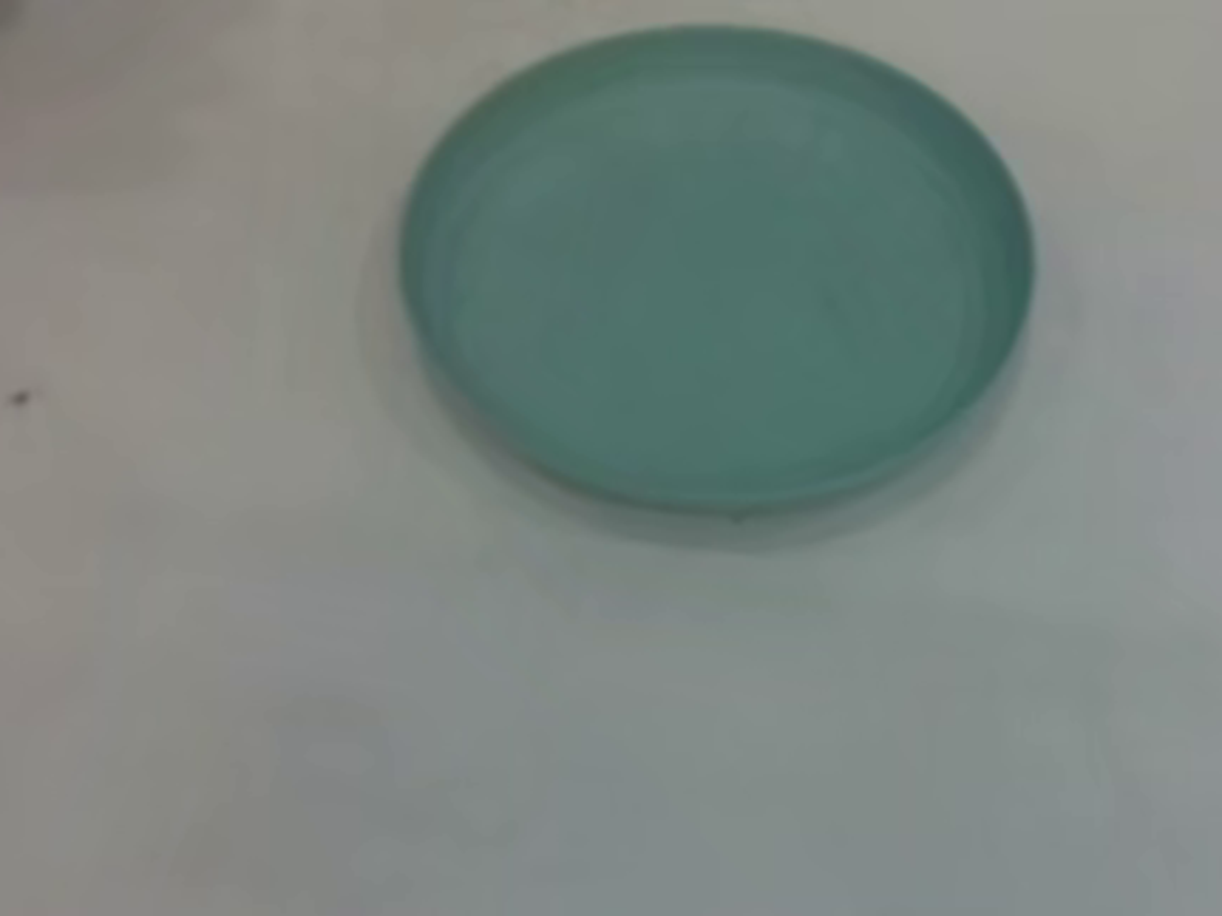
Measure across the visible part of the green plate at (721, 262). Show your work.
Actual size ≈ 20.1 cm
Edges: (404, 269), (1030, 269)
Size in the image = 1030 − 404 = 626 px
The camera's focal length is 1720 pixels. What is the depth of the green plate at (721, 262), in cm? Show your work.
Distance = focal length × actual size ÷ size in the image = 1720 × 20.1 ÷ 626 = 55.2 cm
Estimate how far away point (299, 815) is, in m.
0.47
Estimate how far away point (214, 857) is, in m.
0.46
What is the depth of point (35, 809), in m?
0.47
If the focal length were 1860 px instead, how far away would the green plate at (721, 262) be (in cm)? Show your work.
Distance = focal length × actual size ÷ size in the image = 1860 × 20.1 ÷ 626 = 59.7 cm
